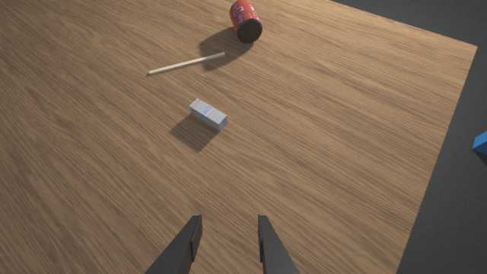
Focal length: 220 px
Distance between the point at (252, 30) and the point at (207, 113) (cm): 29.4 centimeters
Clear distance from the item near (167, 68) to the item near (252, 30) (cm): 5.6 centimeters
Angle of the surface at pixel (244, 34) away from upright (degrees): 0°
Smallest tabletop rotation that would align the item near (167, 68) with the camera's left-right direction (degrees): 19°
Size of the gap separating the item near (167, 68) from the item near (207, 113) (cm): 15.4 centimeters
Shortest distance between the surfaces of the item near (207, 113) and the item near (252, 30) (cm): 24.0 centimeters
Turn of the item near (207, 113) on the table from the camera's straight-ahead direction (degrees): 49°
